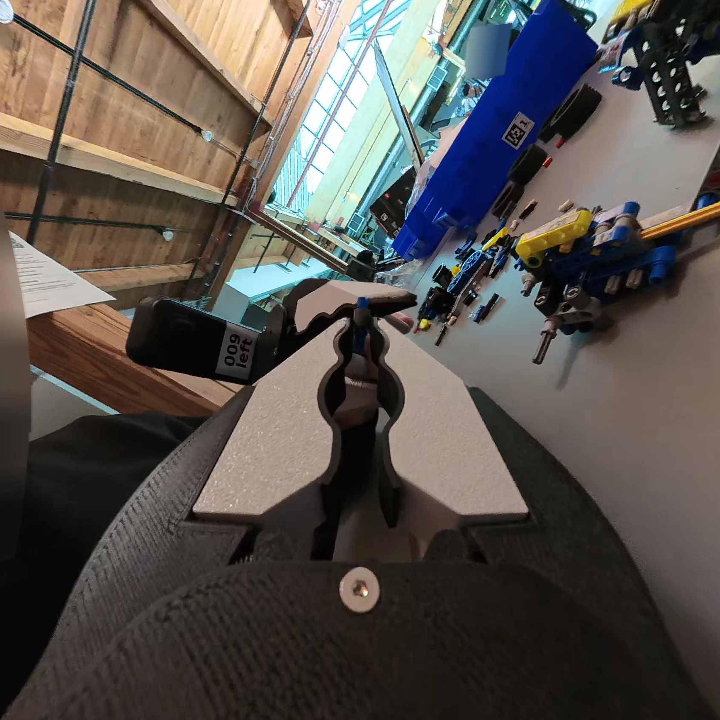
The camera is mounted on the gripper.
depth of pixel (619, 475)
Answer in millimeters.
Roughly 111 millimeters.
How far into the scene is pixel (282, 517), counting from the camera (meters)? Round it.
I'd say 0.07 meters.
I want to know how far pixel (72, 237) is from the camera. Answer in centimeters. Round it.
Roughly 322 centimeters.
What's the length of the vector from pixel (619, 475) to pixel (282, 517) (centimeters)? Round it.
About 11 centimeters, straight-line.
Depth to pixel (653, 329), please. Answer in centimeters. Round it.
Maybe 13 centimeters.
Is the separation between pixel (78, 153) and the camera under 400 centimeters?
Yes
